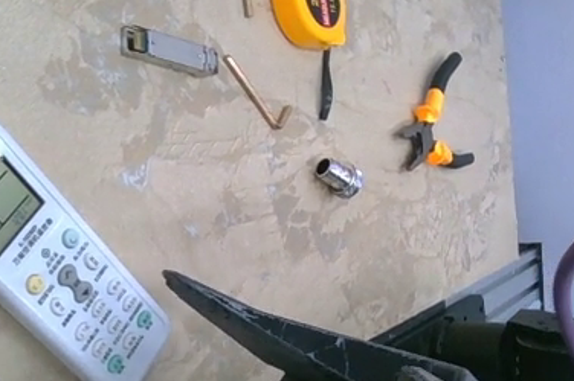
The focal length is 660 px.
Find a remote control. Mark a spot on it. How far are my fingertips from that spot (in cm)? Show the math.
Where the fingertips would meet: at (192, 375), depth: about 14.8 cm
Remote control: at (34, 256), depth: about 26.0 cm
Ahead = object depth - fingertip depth = 26.0 - 14.8 = 11.2 cm
Right of the fingertips: about -6.9 cm
Down from the fingertips: about -2.9 cm
Distance = sqrt(ahead^2 + right^2 + down^2) = sqrt(11.2^2 + (-6.9)^2 + (-2.9)^2) = 13.5 cm
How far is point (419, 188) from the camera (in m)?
0.559
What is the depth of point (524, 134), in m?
0.772
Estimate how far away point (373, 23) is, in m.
0.503
